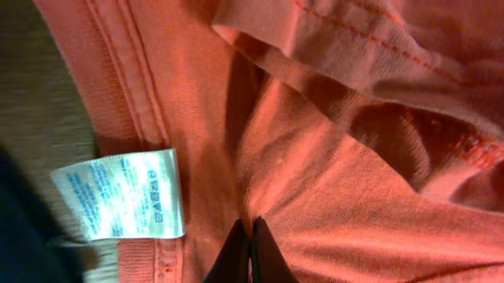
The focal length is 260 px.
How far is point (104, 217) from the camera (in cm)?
8.6
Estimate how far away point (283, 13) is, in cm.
7.9
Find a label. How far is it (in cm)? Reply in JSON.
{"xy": [120, 189], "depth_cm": 8.4}
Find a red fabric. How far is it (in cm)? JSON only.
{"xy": [326, 114], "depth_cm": 8.7}
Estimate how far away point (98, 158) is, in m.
0.086
